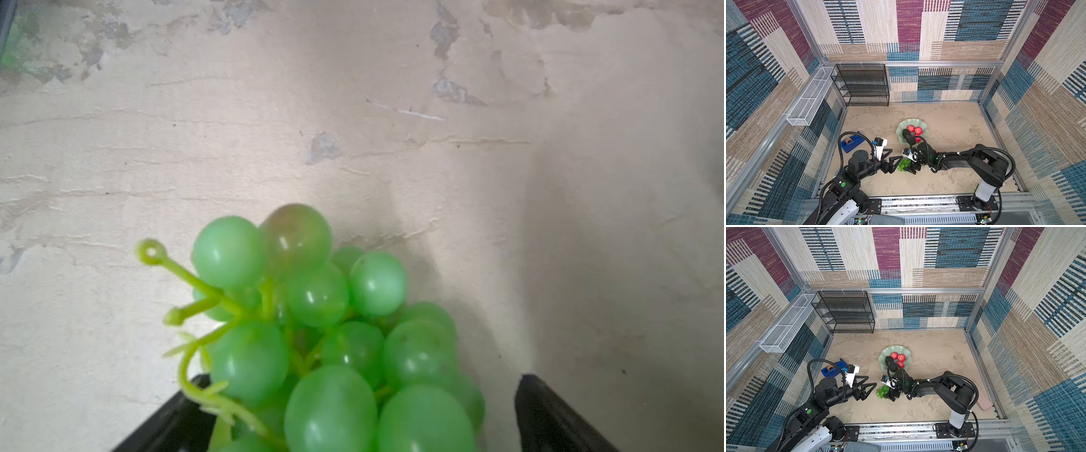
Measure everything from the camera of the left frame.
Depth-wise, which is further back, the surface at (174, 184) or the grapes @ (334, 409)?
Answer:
the surface at (174, 184)
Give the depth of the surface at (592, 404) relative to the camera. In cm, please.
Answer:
11.2 centimetres
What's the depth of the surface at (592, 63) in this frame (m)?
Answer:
0.163 metres
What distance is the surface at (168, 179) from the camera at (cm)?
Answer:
15.6 centimetres
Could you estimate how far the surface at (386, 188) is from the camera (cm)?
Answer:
14.7 centimetres
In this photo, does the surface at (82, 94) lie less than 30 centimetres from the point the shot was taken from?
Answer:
yes
